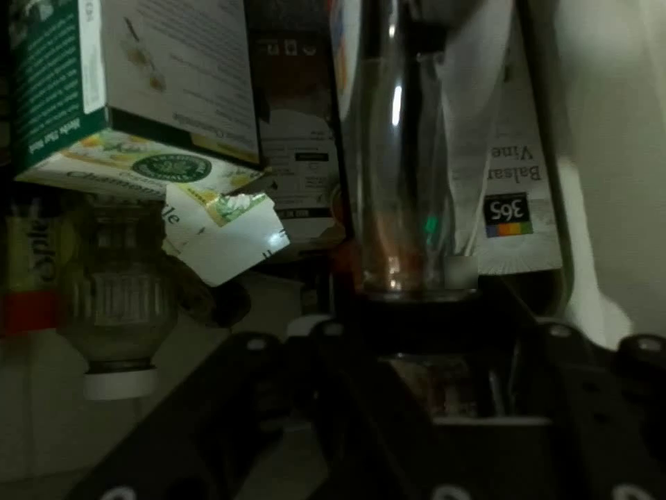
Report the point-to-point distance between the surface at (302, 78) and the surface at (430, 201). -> 193 mm
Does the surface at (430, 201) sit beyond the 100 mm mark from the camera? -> Yes
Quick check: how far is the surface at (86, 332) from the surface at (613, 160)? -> 247 mm
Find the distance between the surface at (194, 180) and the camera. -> 222 mm
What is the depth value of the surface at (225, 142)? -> 212 mm
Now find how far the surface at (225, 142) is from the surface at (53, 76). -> 66 mm
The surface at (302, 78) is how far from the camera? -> 309 mm
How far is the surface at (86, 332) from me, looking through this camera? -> 261 mm
